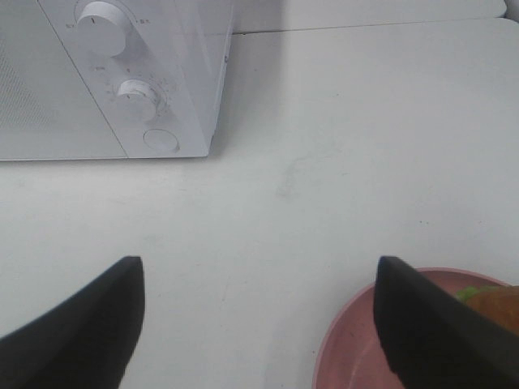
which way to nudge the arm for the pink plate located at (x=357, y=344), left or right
Right.
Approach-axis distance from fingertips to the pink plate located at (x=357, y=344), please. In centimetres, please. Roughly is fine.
15 centimetres ahead.
